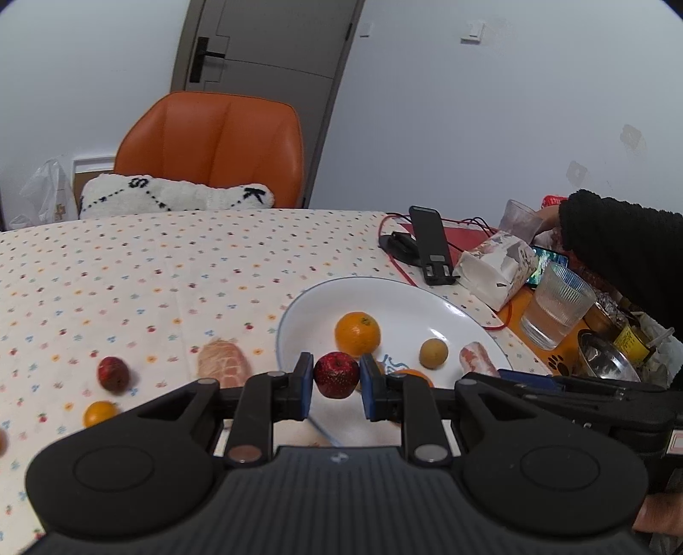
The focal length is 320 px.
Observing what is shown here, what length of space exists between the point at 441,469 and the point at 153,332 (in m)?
0.256

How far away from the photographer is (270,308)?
12.00 inches

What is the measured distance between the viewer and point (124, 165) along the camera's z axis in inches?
23.41

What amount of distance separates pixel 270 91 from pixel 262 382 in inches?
67.15

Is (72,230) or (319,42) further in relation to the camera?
(319,42)

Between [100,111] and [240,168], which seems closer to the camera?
[240,168]

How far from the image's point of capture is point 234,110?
677mm

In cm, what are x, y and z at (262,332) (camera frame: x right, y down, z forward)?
(-6.8, 4.2, 27.4)

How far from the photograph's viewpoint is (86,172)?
109.4 centimetres

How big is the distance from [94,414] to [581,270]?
808 mm

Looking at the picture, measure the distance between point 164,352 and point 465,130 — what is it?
110.2cm

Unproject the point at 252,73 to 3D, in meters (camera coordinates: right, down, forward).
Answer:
(-0.433, -1.068, 1.301)

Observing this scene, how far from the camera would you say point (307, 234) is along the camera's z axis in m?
0.460

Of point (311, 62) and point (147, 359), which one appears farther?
point (311, 62)

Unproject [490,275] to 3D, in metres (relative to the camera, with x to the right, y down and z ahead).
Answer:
(0.207, -0.014, 0.400)

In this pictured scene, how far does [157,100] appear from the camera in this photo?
1.157 meters

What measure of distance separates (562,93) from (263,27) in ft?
4.471

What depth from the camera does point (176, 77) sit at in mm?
1125

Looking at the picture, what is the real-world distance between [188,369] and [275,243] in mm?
228

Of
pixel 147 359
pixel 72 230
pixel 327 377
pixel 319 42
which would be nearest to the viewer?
pixel 327 377

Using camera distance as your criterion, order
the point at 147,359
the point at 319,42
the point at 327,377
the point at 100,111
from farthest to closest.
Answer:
the point at 319,42 > the point at 100,111 > the point at 147,359 > the point at 327,377

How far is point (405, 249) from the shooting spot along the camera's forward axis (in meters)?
0.474

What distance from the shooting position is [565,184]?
68.6cm
